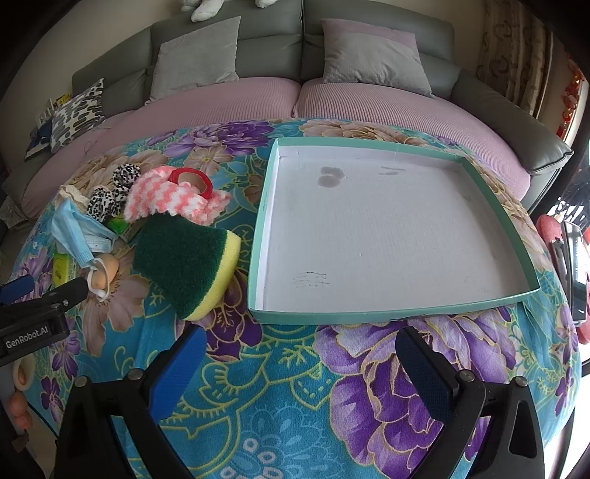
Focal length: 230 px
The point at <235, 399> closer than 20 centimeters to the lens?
Yes

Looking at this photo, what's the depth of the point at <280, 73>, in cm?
Looks like 71.1 centimeters.

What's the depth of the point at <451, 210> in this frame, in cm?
Maybe 23.1 centimeters.

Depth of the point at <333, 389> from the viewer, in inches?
That's 5.5 inches.

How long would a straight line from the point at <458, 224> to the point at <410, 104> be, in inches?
About 19.2 inches, straight-line.

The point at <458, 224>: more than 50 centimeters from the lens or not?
No

